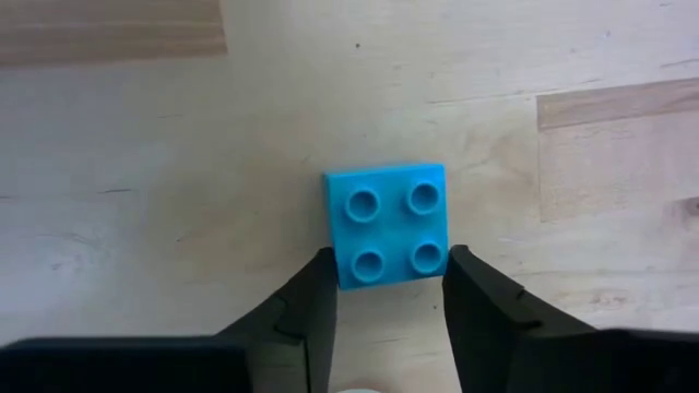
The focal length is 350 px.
**Is distance camera to the spot at (402, 69) smaller than 5.1 cm?**
No.

**need distance the spot at (13, 146) to the spot at (208, 282)
[centimeters]**
roughly 6.4 cm

**For this image, determine the depth of the spot at (11, 120). [centimeters]**
Roughly 9.4 cm from the viewpoint.

**In the actual world, the spot at (11, 120) is how far from the spot at (191, 285)? [centimeters]**
Roughly 6.5 cm.

**Find the depth of the spot at (13, 146). [centimeters]**
9.5 cm or so.

**Depth estimate for the spot at (208, 282), please. [centimeters]**
Approximately 10.9 cm.

